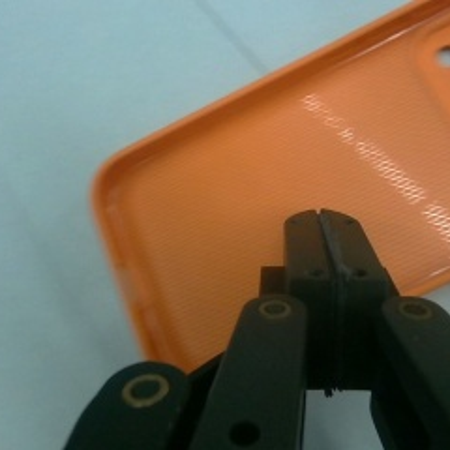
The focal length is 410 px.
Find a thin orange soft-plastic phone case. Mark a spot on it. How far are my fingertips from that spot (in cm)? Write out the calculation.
Where the fingertips would meet: at (312, 248), depth ≈ 11.2 cm
Thin orange soft-plastic phone case: at (368, 135), depth ≈ 12.4 cm
Forward = object depth − fingertip depth = 12.4 − 11.2 = 1.2 cm
Right of the fingertips ≈ 1.8 cm
Down from the fingertips ≈ -3.4 cm
Straight-line distance = √(forward² + right² + down²) = √(1.2² + 1.8² + (-3.4)²) = 4.0 cm
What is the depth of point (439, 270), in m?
0.115
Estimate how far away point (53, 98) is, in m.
0.142
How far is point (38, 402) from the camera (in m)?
0.122
